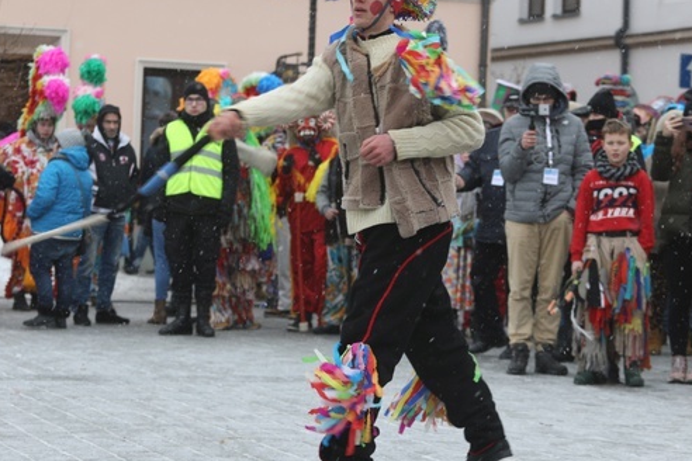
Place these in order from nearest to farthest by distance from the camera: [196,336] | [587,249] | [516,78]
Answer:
[587,249] < [196,336] < [516,78]

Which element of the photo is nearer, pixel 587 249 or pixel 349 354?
pixel 349 354

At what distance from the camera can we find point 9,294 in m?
17.3

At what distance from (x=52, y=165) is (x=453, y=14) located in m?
12.7

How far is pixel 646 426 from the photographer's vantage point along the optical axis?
9.22 meters

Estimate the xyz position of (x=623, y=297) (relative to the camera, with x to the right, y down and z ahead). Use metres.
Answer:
(1.68, 0.40, 11.23)

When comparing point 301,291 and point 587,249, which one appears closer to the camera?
point 587,249

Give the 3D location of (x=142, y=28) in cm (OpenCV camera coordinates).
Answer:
(-277, -275, 2506)

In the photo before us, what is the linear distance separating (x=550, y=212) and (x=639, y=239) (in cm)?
84

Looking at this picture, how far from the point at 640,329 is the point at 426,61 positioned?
195 inches

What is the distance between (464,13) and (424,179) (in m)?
20.0

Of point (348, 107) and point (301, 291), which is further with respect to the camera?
point (301, 291)

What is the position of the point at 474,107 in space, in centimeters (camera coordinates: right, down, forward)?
(48, -46, 695)

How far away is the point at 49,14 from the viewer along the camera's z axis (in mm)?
24752

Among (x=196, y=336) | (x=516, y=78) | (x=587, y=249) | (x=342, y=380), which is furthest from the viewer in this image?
(x=516, y=78)

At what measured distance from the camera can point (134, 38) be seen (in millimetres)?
25012

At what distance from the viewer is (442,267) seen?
23.0ft

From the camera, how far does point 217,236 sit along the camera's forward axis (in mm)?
14325

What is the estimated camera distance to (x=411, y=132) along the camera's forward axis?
6.78 m

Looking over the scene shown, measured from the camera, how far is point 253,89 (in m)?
16.3

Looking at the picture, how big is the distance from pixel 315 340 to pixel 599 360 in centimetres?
364

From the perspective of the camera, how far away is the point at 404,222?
22.1 feet

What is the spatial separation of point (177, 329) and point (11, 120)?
32.4ft
